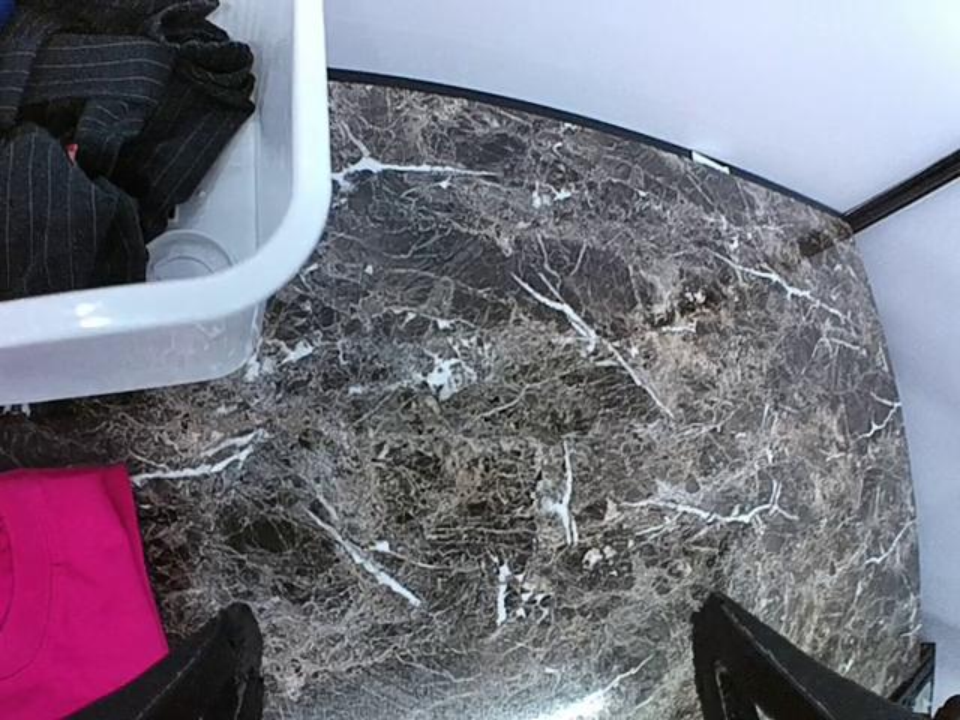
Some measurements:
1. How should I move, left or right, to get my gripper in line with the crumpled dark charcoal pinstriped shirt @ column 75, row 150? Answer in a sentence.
The crumpled dark charcoal pinstriped shirt @ column 75, row 150 lies to the gripper's left.
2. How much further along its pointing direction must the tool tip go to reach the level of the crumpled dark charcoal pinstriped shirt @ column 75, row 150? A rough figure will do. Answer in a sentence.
Depth-wise, along the approach, the crumpled dark charcoal pinstriped shirt @ column 75, row 150 lies in front of the fingers by 0.14 metres.
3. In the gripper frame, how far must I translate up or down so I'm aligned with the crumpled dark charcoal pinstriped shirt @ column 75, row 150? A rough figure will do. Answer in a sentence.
On the wrist cam picture, the crumpled dark charcoal pinstriped shirt @ column 75, row 150 is away from where the fingers aim, vertically, by 0.11 metres up.
